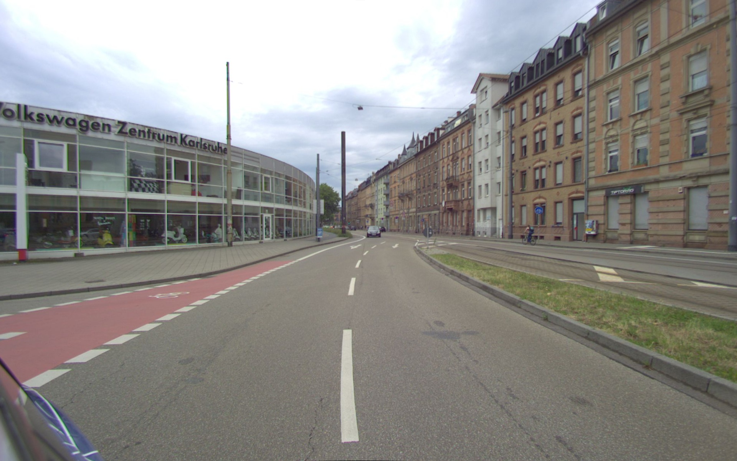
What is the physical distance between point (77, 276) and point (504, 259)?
15.8 metres

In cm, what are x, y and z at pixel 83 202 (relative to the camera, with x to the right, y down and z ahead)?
(-1549, -143, 2121)

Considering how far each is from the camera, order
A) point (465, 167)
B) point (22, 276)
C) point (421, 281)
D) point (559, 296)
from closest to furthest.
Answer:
point (559, 296) → point (421, 281) → point (22, 276) → point (465, 167)

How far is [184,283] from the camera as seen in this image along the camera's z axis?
37.4ft

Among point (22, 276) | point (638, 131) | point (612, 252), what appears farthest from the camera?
point (638, 131)

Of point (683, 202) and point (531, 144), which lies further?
point (531, 144)

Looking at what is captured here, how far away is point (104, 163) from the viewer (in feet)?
76.9

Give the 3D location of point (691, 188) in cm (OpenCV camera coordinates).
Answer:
(1845, -225, 2148)

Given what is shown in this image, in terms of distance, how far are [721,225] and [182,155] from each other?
103ft

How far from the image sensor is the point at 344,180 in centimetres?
4697

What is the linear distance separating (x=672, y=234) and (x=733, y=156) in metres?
5.02

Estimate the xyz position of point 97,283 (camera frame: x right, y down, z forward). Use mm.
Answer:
(-7772, 1538, 11234)

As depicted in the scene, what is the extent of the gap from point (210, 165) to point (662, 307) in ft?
91.2

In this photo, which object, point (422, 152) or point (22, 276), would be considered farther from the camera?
point (422, 152)

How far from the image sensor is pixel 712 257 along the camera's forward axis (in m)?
17.0

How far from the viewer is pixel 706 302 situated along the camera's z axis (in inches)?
267

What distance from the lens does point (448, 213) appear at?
2287 inches

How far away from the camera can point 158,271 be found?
46.1ft

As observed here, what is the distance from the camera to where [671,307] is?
574 centimetres

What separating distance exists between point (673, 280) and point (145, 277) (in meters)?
15.0

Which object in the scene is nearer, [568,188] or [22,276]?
[22,276]

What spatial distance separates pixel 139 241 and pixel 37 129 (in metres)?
8.93

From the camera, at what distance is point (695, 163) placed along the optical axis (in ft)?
68.8
